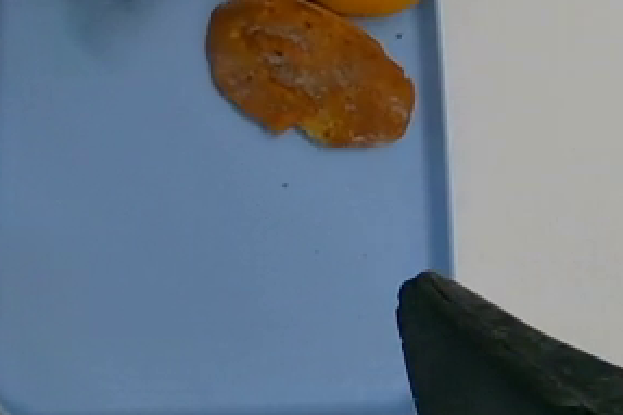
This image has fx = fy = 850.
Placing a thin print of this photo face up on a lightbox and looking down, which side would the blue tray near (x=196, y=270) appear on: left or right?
left
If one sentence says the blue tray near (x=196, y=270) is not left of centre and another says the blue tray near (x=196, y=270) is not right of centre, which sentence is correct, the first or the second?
the second
